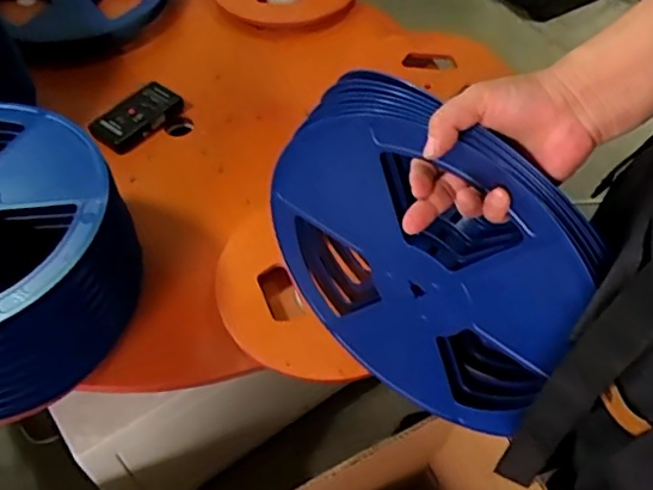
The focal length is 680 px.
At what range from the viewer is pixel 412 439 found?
0.71 m

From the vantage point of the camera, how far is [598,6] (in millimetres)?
1851

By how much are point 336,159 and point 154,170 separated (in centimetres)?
51.0

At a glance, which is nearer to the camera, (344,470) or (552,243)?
(552,243)

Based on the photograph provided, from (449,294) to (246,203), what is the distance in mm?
443

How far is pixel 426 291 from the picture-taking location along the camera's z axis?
0.57 meters

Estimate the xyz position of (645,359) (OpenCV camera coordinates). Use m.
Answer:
(0.188, 0.067, 0.392)

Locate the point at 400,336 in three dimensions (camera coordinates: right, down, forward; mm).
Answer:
(67, 83, 616)

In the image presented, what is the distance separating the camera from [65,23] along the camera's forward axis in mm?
1048

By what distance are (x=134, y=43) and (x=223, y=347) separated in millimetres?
548

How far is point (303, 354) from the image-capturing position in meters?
0.75

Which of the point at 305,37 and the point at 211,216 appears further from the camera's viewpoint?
the point at 305,37

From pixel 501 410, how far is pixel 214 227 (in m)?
0.45

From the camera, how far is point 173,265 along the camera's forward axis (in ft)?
2.69

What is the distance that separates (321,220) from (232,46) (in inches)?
23.42

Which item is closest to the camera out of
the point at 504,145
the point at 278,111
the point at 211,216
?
the point at 504,145

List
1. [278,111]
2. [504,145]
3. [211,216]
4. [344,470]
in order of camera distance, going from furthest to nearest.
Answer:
[278,111] > [211,216] > [344,470] > [504,145]

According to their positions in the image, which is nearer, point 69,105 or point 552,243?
point 552,243

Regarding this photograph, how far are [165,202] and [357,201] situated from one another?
1.439 ft

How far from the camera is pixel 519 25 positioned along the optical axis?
1793mm

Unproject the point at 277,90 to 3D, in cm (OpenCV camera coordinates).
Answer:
(-7.5, -23.8, 105.4)

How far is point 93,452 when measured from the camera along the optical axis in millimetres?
823

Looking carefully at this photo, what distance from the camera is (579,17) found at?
1.85 meters
